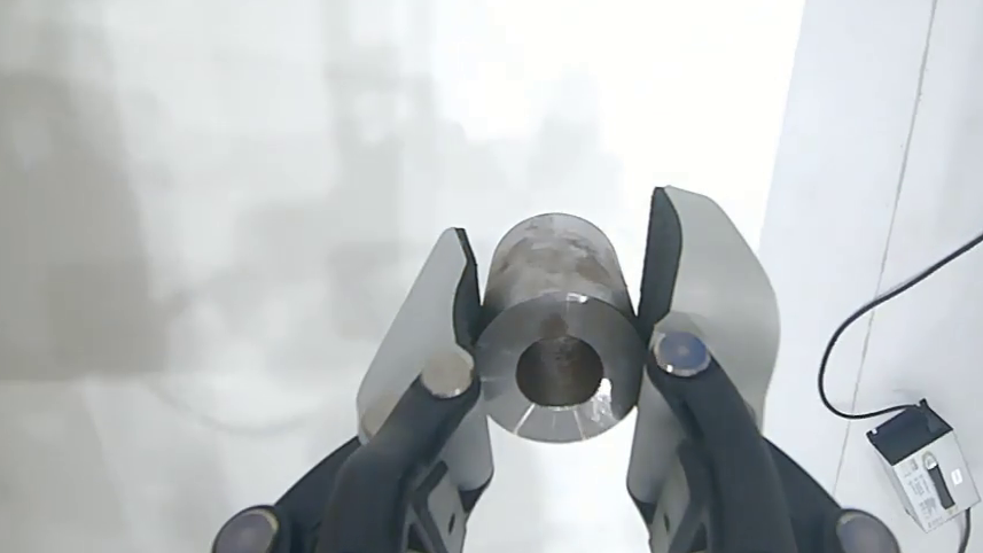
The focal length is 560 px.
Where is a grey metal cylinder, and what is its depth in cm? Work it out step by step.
Pixel: (559, 353)
Endpoints: (483, 328), (636, 328)
Size in the image = 636 − 483 = 153 px
Real size ≈ 2.8 cm
Depth = focal length × real size ÷ size in the image = 560 × 2.8 ÷ 153 = 10.2 cm
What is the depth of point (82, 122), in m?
0.175
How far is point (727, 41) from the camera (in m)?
0.187
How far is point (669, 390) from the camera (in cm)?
8.2
